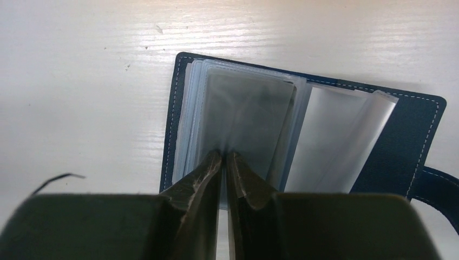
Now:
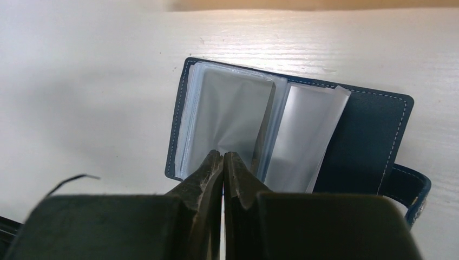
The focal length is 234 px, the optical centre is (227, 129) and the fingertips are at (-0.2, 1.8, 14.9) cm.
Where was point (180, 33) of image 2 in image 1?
[128, 21]
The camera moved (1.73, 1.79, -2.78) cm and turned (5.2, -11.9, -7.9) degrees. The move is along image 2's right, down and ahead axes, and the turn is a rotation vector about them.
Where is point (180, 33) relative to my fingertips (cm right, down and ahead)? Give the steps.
Same point in image 1: (128, 21)
Lens distortion: small
With the camera's turn undone = (128, 21) rotated by (-5.2, 11.9, 7.9) degrees = (196, 43)
Disparity in x = 196 − 180 = 16 px
Pixels from centre = 196 − 227 = -31 px
Depth = (focal length × move right − pixels from centre × move ahead) ÷ disparity = (234 × 1.73 − (-31) × (-2.78)) ÷ 16 = (404.82 − 86.18) ÷ 16 = 318.64 ÷ 16 = 19.9 cm
Right of the camera = (x − centre x) × depth ÷ focal length = (180 − 227) × 19.9 ÷ 234 = -4.0 cm
Down from the camera = (y − centre y) × depth ÷ focal length = (33 − 129) × 19.9 ÷ 234 = -8.2 cm
From the fingertips = (right, down, depth) − fingertips = (-4.0, -8.2, 19.9) − (-0.2, 1.8, 14.9) = (-3.8, -10.0, 5.0) cm
If I closed now, would that point be between the fingertips? no
